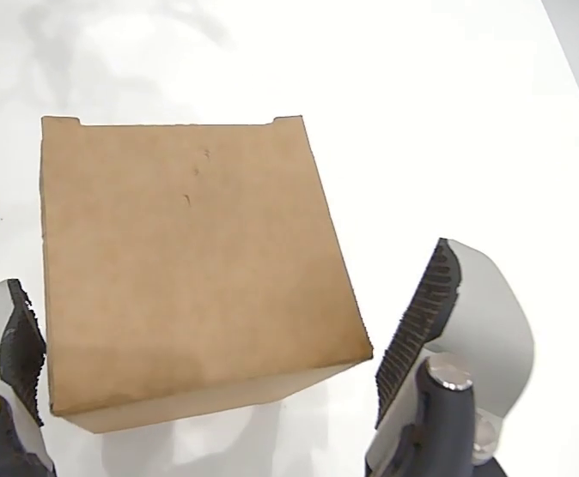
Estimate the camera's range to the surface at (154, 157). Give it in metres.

0.113

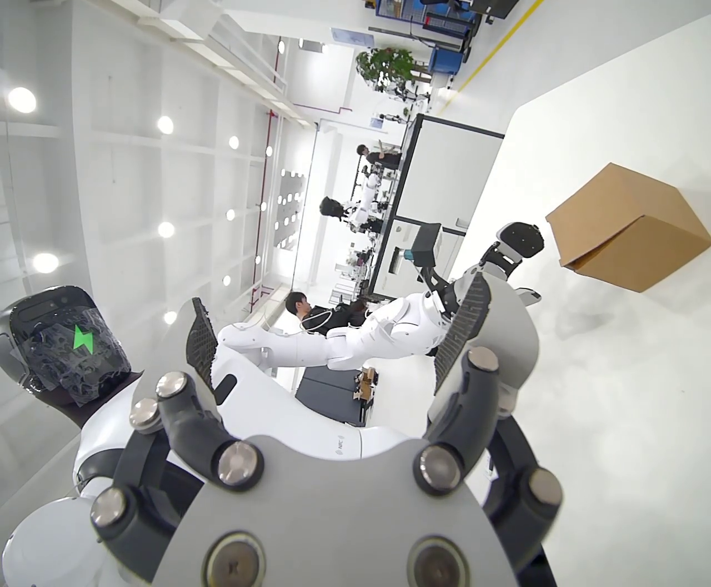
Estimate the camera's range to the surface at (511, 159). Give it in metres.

0.614

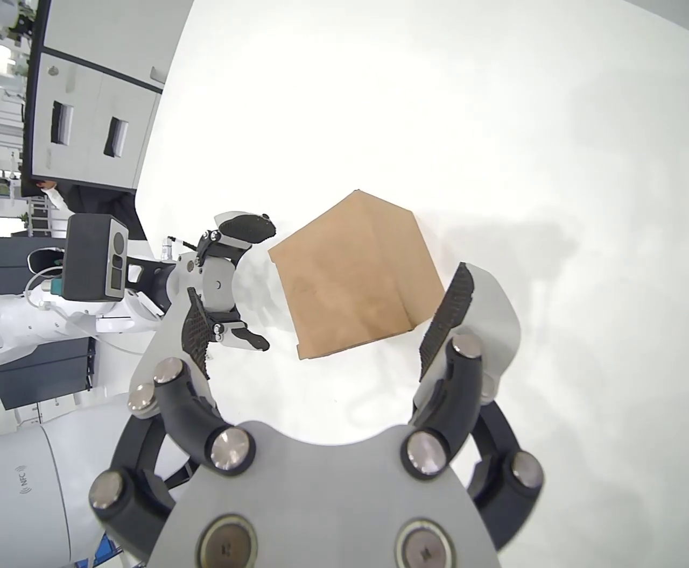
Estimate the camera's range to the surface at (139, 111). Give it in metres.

0.750

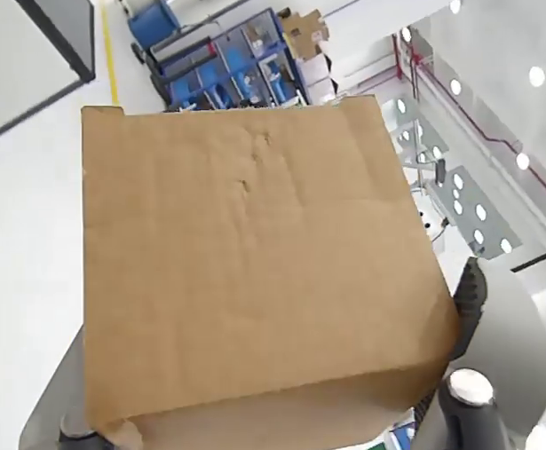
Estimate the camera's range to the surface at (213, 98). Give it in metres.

5.329

